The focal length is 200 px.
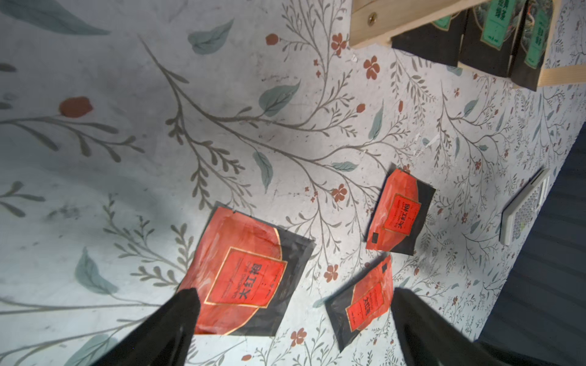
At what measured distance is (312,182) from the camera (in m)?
0.159

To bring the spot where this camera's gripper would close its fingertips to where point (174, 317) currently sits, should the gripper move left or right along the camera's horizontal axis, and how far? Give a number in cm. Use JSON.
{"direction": "left", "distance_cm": 4.5}

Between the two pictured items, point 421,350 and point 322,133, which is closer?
point 421,350

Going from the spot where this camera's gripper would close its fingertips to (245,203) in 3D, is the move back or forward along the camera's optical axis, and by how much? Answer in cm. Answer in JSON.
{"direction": "forward", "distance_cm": 4.1}

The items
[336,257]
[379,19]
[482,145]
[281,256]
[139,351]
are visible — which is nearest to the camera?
[139,351]

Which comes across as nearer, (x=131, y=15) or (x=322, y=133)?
(x=131, y=15)

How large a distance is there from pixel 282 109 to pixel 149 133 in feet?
0.248

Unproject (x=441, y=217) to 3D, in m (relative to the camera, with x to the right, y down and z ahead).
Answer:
(0.198, 0.043, 0.272)

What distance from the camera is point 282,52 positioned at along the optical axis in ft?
0.412

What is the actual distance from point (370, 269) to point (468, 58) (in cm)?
20.3

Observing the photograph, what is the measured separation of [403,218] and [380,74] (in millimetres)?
138

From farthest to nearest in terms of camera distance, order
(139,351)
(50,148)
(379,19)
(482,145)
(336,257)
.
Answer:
(482,145) > (336,257) > (379,19) > (50,148) > (139,351)

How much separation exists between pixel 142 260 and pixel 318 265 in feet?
0.426

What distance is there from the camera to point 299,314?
0.185 meters

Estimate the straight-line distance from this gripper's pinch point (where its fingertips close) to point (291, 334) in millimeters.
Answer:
120

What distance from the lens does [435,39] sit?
148 mm

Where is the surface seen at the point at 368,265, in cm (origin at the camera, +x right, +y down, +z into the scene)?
(8.1, 8.3, 21.9)

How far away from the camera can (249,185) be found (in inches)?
5.31

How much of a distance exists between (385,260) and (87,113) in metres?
0.255

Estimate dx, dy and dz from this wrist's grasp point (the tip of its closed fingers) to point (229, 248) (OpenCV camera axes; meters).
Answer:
(-0.042, -0.010, 0.042)

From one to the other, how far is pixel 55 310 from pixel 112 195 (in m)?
0.060

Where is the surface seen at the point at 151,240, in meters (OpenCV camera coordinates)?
(-0.079, 0.030, 0.115)

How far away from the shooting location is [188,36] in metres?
0.102

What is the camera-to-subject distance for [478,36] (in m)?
0.172

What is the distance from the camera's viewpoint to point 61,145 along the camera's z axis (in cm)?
9.0

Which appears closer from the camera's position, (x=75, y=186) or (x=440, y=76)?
(x=75, y=186)

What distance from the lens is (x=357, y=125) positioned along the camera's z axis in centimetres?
16.7
